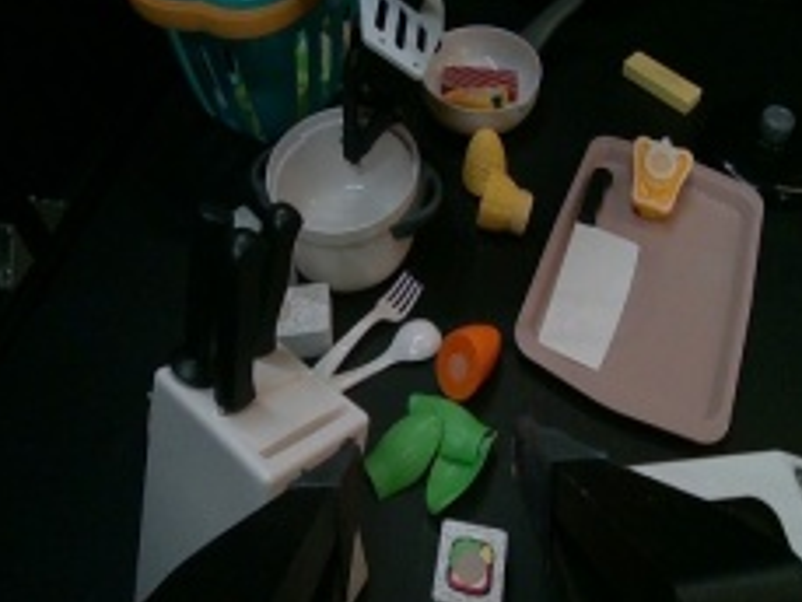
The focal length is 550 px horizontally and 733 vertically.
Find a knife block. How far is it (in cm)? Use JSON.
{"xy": [211, 477], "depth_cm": 23.8}
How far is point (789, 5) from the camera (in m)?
0.631
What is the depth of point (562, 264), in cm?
46.2
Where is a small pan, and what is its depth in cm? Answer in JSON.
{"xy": [488, 75], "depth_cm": 57.4}
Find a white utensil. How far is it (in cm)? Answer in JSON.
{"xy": [583, 285], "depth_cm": 45.2}
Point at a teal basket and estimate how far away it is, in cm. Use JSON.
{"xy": [239, 5], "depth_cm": 41.0}
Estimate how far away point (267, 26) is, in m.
0.418
